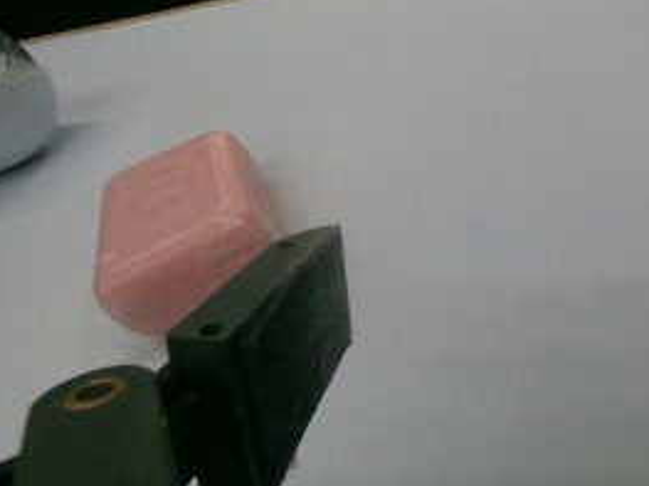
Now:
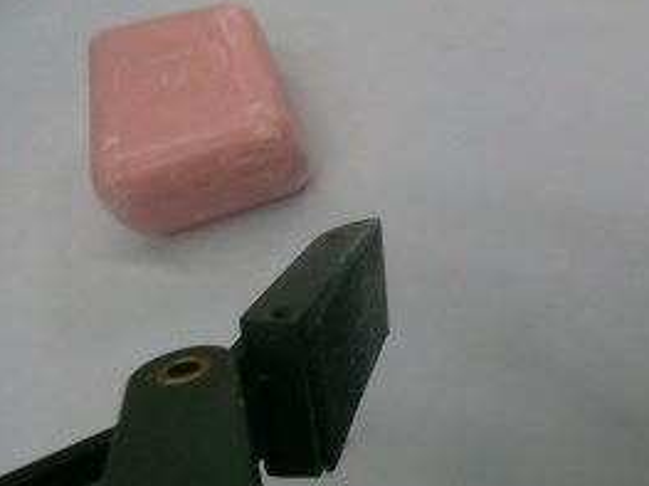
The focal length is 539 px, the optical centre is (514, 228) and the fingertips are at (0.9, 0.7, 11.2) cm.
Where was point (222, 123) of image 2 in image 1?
[196, 223]
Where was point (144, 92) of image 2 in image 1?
[138, 213]
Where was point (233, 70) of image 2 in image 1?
[210, 179]
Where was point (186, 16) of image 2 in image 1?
[178, 147]
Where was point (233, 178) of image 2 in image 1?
[211, 269]
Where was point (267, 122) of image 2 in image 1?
[233, 214]
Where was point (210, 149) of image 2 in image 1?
[186, 246]
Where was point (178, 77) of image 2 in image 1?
[165, 195]
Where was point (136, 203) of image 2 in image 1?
[131, 306]
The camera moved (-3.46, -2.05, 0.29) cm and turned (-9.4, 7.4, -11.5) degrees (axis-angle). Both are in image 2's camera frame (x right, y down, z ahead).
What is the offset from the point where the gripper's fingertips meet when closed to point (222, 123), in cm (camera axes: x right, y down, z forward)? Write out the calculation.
In image 1: (196, 223)
Lens distortion: small
Corrected for the turn = (196, 223) rotated by (9.4, -7.4, 11.5) degrees = (102, 50)
Shift in x = 102 - 222 = -120 px
Pixels from centre = 102 - 514 = -412 px
Depth = (focal length × move right - pixels from centre × move ahead) / shift = (539 × (-3.46) - (-412) × 0.29) / (-120) = (-1864.94 - (-119.48)) / (-120) = -1745.46 / (-120) = 14.5 cm
Right of the camera = (x - centre x) × depth / focal length = (222 - 514) × 14.5 / 539 = -7.9 cm
Down from the camera = (y - centre y) × depth / focal length = (123 - 228) × 14.5 / 539 = -2.8 cm
From the fingertips = (right, down, depth) - fingertips = (-7.9, -2.8, 14.5) - (0.9, 0.7, 11.2) = (-8.8, -3.5, 3.3) cm
Between the fingers? no
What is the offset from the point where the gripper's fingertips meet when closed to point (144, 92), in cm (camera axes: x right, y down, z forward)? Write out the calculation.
In image 1: (138, 213)
Lens distortion: small
Corrected for the turn = (138, 213) rotated by (9.4, -7.4, 11.5) degrees = (31, 23)
Shift in x = 31 - 144 = -113 px
Pixels from centre = 31 - 514 = -483 px
Depth = (focal length × move right - pixels from centre × move ahead) / shift = (539 × (-3.46) - (-483) × 0.29) / (-113) = (-1864.94 - (-140.07)) / (-113) = -1724.87 / (-113) = 15.3 cm
Right of the camera ≈ -10.7 cm
Down from the camera ≈ -3.9 cm
From the fingertips = (right, down, depth) - fingertips = (-10.7, -3.9, 15.3) - (0.9, 0.7, 11.2) = (-11.6, -4.6, 4.1) cm
Between the fingers? no
